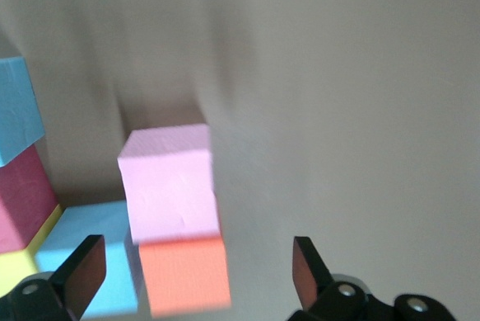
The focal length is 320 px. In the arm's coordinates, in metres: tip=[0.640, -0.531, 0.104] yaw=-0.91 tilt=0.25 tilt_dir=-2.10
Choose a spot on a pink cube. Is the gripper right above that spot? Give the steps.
Pink cube: at (170, 180)
Spot straight below the gripper: (196, 215)
Offset right in the image ≈ -0.015 m
Offset up in the image ≈ 0.024 m
Image right, in the arm's axes = (cos(yaw), sin(yaw)) = (cos(-0.91), sin(-0.91)) = (0.614, -0.790)
Image up, in the arm's axes = (-sin(yaw), cos(yaw)) = (0.790, 0.614)
Move = offset right × image right + offset up × image up = -0.015 × (0.614, -0.790) + 0.024 × (0.790, 0.614) = (0.010, 0.027) m
Goal = tip + move = (0.640, -0.531) + (0.010, 0.027) = (0.650, -0.504) m
Distance to move = √(0.010² + 0.027²) = 0.029 m
Lined up (within 0.02 m)? 0.029 ≥ 0.02, so no
